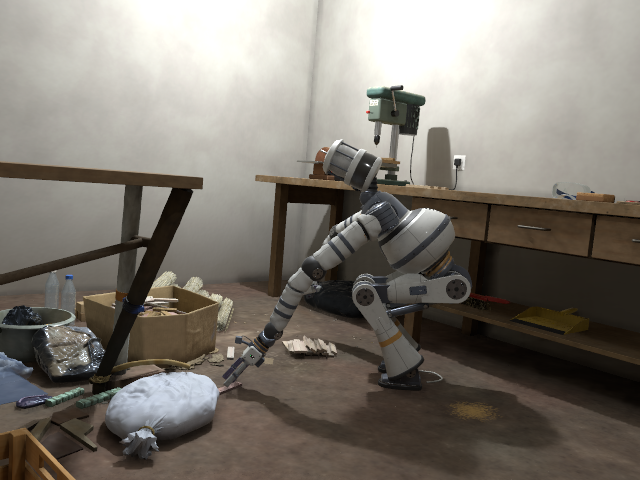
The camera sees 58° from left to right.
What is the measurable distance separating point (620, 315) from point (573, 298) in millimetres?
222

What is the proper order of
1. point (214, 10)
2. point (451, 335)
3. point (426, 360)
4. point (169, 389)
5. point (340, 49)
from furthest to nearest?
point (340, 49)
point (214, 10)
point (451, 335)
point (426, 360)
point (169, 389)

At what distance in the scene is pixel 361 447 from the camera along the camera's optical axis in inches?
66.04

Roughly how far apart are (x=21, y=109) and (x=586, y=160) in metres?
2.86

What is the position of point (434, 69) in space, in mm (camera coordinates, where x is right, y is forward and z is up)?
(667, 3385, 993)

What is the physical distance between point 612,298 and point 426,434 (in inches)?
51.82

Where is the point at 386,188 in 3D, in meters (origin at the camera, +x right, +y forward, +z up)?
(0.312, 2.726, 0.242)

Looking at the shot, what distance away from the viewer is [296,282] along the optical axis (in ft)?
6.53

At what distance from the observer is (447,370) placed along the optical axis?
8.092 feet

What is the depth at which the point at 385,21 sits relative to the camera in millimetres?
3687

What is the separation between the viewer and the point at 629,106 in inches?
100.52

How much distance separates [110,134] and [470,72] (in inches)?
81.78

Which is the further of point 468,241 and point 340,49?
point 340,49

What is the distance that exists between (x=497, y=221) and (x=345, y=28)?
7.337ft

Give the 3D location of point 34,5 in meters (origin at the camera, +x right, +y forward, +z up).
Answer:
(-1.497, 3.048, 1.229)

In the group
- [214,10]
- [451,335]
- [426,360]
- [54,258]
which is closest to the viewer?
[426,360]

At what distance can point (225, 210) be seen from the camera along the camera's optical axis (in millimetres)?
3936

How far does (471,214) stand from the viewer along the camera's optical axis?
2.38 metres

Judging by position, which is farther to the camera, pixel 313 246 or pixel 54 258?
pixel 313 246

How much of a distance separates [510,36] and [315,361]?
1.94 m

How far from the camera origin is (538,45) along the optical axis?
288.4 cm

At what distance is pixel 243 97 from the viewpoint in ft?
12.83

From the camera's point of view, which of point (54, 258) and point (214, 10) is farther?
point (214, 10)
